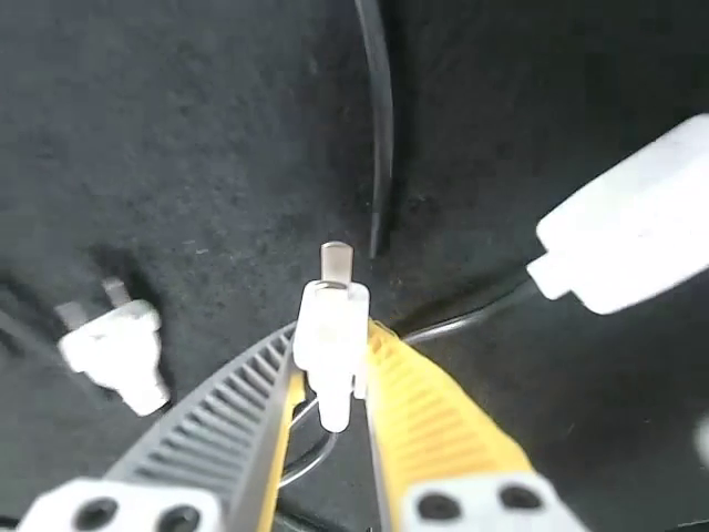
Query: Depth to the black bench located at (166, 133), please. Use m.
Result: About 0.127 m.
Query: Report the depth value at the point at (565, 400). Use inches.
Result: It's roughly 7.1 in from the lens.
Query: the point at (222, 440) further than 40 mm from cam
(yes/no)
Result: Yes
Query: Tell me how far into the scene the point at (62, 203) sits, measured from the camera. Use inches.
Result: 5.4 in, roughly.
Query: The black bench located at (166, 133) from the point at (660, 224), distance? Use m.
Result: Approximately 0.122 m.
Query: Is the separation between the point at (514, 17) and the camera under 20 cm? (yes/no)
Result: Yes
